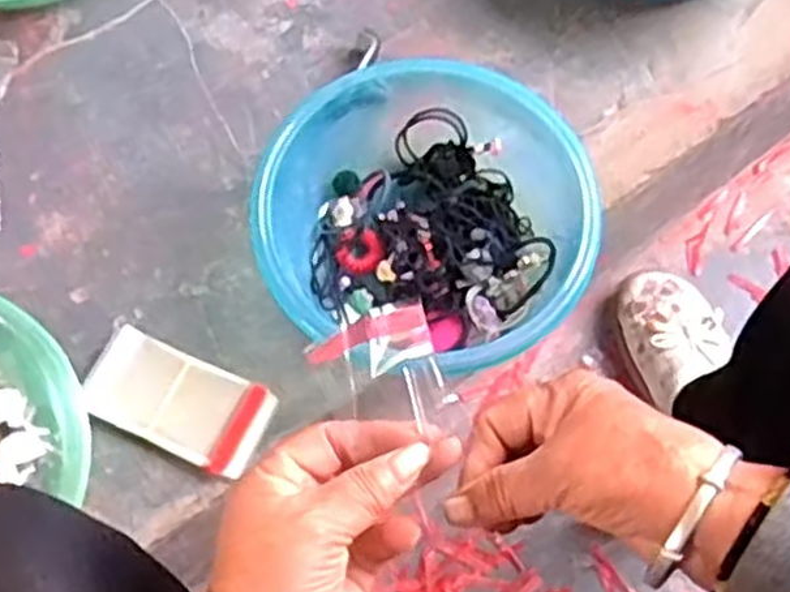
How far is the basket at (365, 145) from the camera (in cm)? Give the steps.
Opposite edges: (248, 218), (603, 218)
Physical size ≈ 24.7 cm
Size in the image = 603 − 248 = 355 px
Focal length ≈ 960 px
Depth = focal length × physical size / size in the image = 960 × 24.7 / 355 = 66.8 cm
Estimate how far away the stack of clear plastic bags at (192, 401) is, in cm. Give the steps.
Opposite edges: (95, 361), (261, 441)
Physical size ≈ 12.6 cm
Size in the image = √((261 − 95)² + (441 − 361)²) = 184 px
Depth = focal length × physical size / size in the image = 960 × 12.6 / 184 = 65.7 cm
